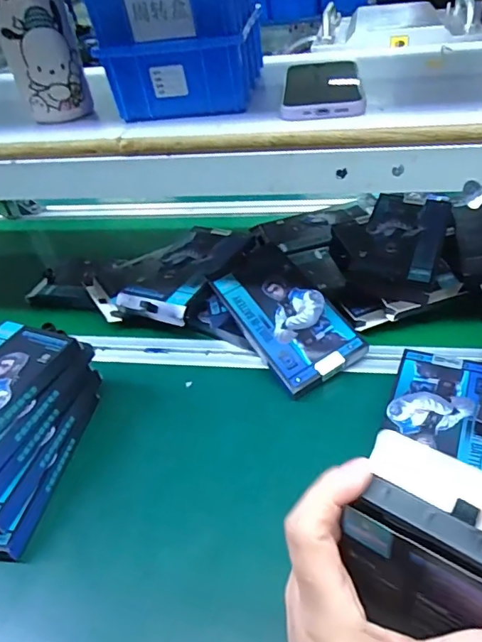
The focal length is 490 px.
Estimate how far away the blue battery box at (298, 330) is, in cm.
52.9
